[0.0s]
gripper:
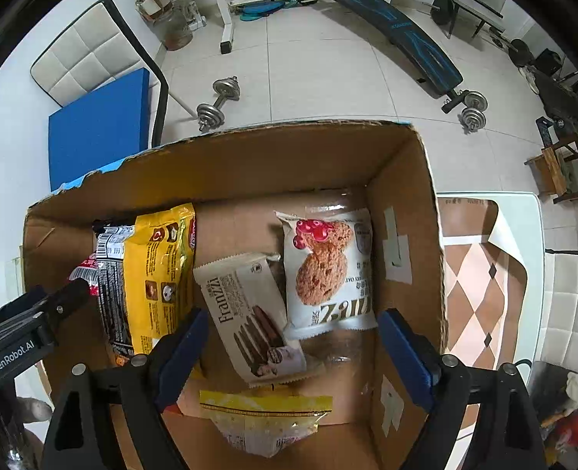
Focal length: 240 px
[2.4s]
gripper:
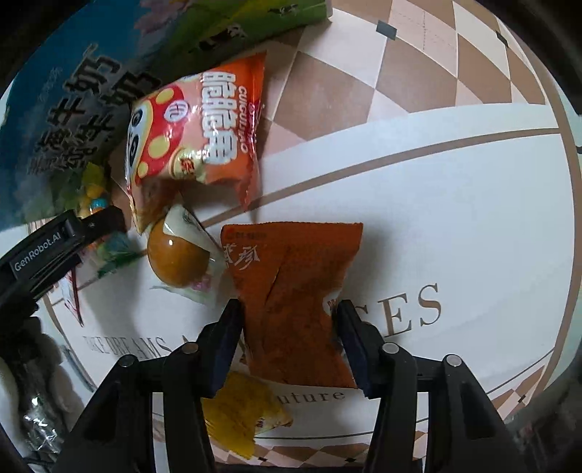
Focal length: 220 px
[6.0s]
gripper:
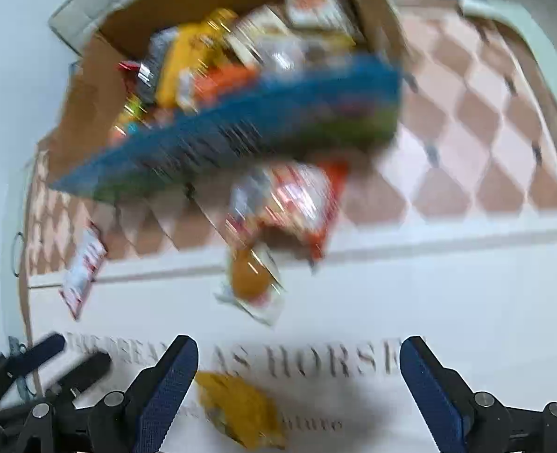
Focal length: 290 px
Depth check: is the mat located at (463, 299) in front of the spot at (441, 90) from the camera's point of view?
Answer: Yes
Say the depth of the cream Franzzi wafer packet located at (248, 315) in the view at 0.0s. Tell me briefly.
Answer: Maybe 17.0 cm.
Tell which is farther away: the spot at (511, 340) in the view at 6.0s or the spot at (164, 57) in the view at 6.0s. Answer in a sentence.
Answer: The farther one is the spot at (164, 57) in the view at 6.0s.
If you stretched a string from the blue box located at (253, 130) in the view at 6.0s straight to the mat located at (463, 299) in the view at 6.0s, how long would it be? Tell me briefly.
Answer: 21.1 cm
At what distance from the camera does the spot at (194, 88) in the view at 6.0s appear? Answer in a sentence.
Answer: Its depth is about 25.9 cm.
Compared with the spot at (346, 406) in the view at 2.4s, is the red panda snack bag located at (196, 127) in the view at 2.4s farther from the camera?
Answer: No
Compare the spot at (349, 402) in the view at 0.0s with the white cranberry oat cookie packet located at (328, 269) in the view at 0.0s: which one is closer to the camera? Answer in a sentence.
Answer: It's the white cranberry oat cookie packet located at (328, 269) in the view at 0.0s.
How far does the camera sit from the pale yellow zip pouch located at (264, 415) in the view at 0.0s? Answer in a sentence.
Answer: It's roughly 12.5 cm from the lens.
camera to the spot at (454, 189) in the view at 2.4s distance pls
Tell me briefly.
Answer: About 9.3 cm from the camera.
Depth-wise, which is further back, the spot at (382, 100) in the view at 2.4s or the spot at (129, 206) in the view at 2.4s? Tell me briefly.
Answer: The spot at (129, 206) in the view at 2.4s.
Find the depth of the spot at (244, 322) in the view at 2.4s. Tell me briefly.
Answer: Somewhere near 10.5 cm.
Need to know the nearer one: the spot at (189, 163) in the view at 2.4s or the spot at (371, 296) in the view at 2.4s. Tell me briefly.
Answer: The spot at (189, 163) in the view at 2.4s.
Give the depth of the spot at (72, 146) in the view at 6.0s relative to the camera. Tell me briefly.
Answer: 26.0 cm, roughly.
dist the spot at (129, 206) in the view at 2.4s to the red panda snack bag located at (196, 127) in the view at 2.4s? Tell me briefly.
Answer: Straight line: 9.9 cm.
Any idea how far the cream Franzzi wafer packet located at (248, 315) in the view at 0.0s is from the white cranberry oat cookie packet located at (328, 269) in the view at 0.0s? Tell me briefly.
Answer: About 6.8 cm.
